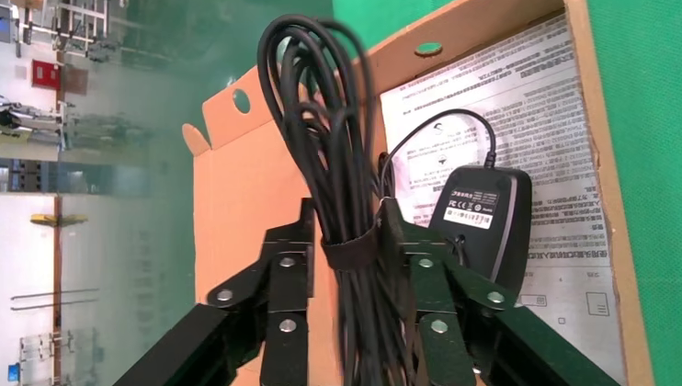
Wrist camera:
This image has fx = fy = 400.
Operator: Work out how far the white printed sheet at pixel (524, 99) is from the camera's viewpoint.
[A] 1.330 m
[B] 0.412 m
[C] 0.740 m
[D] 0.230 m
Robot: D
Operator: Work out how far pixel (187, 343) is from the camera's viewpoint.
[A] 0.127 m
[B] 0.088 m
Robot: B
Operator: Work out how far pixel (451, 142) is from the camera's viewpoint.
[A] 0.260 m
[B] 0.491 m
Robot: A
Operator: Work out how far pixel (358, 285) is from the camera's viewpoint.
[A] 0.036 m
[B] 0.074 m
[C] 0.151 m
Robot: C
Operator: Work out how far pixel (335, 115) is from the camera's viewpoint.
[A] 0.272 m
[B] 0.148 m
[C] 0.500 m
Robot: B
